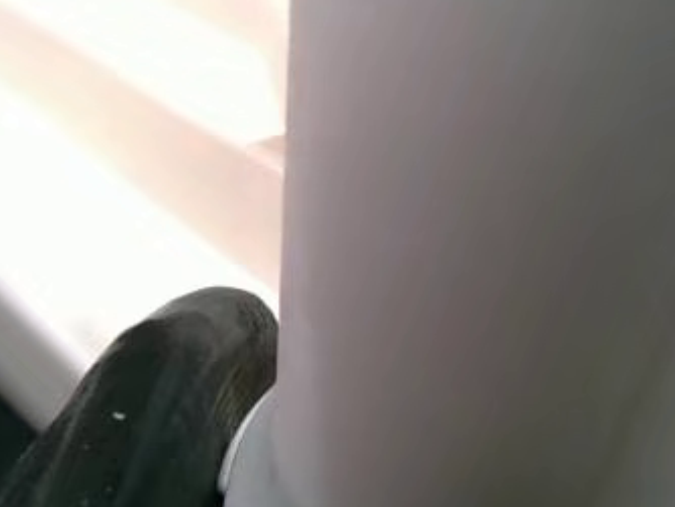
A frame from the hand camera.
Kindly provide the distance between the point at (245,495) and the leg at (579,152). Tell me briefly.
It comes to 38 mm.
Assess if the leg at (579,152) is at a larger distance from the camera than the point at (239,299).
No.
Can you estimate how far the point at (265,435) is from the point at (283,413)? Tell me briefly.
Approximately 4 mm.
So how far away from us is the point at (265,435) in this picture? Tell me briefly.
Its depth is about 67 mm.
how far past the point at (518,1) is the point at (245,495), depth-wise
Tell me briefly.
Looks like 21 mm.
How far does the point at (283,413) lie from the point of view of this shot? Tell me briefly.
It's 65 mm away.
